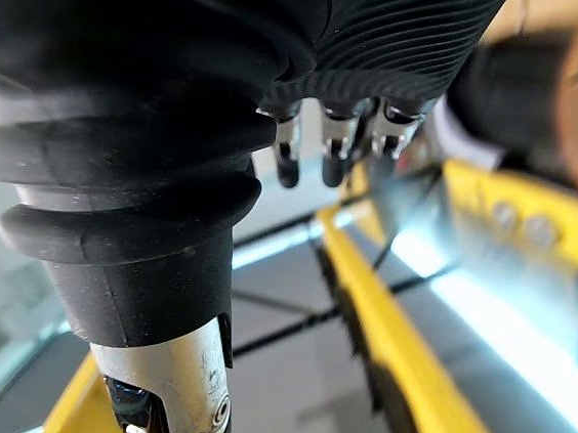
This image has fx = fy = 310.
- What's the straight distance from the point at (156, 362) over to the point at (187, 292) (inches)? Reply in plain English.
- I'd say 0.7 in.
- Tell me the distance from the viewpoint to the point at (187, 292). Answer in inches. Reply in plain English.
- Roughly 2.6 in from the viewpoint.
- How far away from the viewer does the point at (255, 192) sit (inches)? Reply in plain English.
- 2.8 in or so.
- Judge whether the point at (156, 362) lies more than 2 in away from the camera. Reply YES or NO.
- YES
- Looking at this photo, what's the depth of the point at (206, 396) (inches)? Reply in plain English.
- 2.9 in or so.
